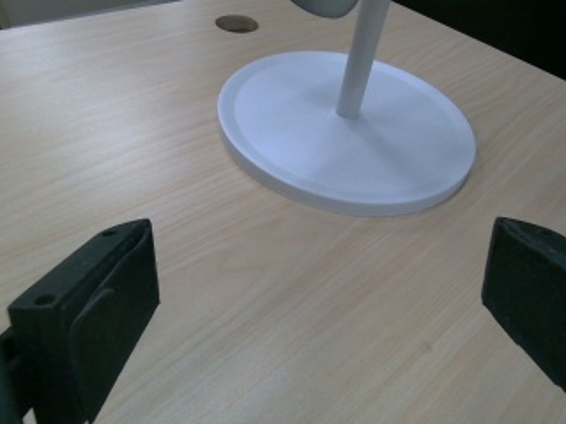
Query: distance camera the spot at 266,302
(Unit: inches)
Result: It's 8.0 inches away.
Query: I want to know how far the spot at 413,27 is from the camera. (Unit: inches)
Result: Estimated at 19.1 inches.
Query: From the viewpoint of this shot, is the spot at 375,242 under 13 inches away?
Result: yep
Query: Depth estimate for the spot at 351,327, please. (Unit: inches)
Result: The depth is 7.8 inches.
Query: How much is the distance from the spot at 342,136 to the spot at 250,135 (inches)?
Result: I get 2.7 inches.
